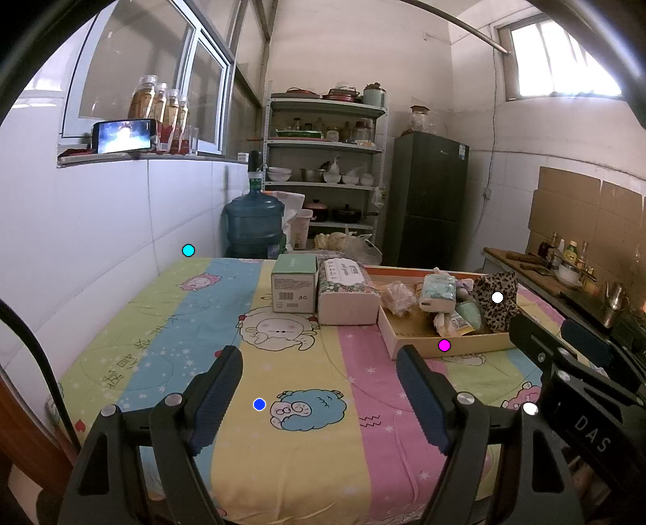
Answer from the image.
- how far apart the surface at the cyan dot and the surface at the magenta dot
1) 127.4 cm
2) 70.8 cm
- 2)
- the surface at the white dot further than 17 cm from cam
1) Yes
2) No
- 1)
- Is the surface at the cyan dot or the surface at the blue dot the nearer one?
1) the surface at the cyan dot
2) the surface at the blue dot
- 2)
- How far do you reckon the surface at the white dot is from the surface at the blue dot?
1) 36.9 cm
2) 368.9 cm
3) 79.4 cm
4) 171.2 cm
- 1)
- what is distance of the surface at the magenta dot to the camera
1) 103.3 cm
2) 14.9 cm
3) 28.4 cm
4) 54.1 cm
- 3)
